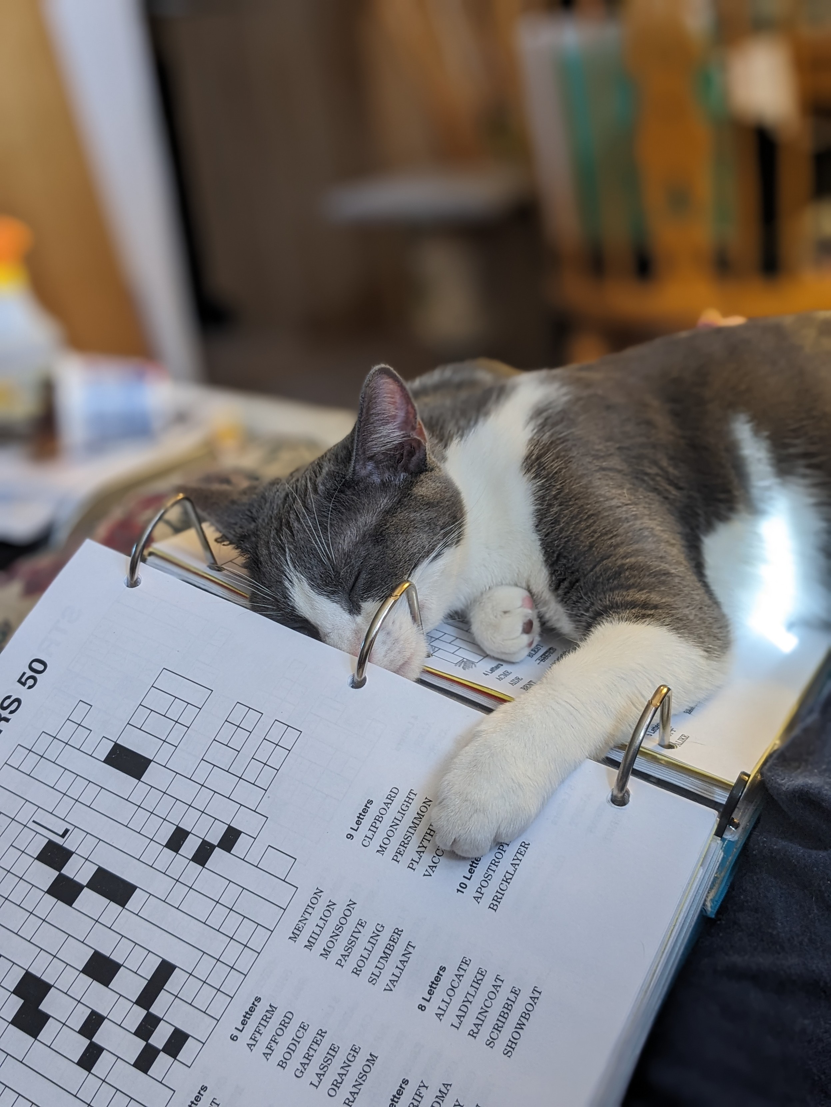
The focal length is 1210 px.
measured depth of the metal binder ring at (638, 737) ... 432 mm
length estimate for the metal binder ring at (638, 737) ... 46 mm
